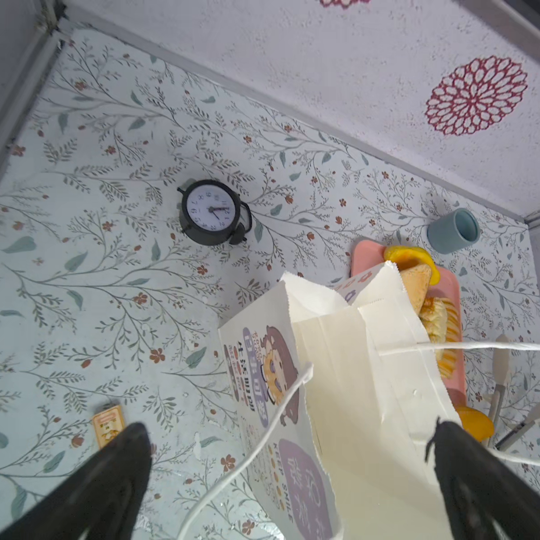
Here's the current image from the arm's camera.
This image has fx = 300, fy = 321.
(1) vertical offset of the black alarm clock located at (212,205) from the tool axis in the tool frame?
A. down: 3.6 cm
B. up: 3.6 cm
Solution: A
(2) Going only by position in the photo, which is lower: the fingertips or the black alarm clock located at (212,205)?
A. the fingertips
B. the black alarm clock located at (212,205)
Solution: A
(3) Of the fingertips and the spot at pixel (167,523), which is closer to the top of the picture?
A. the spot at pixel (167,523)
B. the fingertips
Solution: B
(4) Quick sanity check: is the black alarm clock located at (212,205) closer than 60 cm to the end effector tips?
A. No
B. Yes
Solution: B
